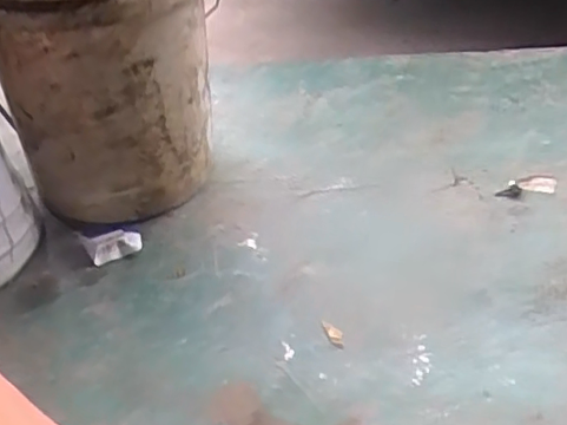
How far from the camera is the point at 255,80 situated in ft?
3.79

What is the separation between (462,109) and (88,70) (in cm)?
59.2

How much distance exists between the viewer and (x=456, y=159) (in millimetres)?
964

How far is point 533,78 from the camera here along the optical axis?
1.06 m

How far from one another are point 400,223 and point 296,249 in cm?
12.7

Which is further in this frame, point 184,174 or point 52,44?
point 184,174

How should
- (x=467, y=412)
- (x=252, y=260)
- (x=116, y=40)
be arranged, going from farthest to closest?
(x=252, y=260) → (x=116, y=40) → (x=467, y=412)

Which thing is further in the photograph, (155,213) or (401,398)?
(155,213)

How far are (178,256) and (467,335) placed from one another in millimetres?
339

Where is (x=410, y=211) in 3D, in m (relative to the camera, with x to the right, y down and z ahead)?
(0.154, -0.001, 0.848)

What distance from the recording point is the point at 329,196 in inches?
35.57

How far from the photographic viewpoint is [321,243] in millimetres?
821

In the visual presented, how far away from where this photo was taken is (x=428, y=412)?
633 mm

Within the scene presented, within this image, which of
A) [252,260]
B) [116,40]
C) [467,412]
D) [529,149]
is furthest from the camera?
[529,149]

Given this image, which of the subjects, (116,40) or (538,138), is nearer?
(116,40)

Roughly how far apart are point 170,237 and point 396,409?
13.98 inches

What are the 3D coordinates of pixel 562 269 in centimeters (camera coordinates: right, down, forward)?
(30.0, 6.1, 76.1)

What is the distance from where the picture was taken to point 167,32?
72.3 cm

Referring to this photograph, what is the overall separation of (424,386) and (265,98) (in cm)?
60.0

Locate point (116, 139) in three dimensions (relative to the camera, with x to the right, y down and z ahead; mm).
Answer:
(-191, -83, 783)

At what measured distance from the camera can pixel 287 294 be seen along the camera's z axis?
762mm

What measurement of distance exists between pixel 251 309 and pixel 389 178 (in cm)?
27.1

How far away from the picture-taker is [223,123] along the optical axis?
1070 mm
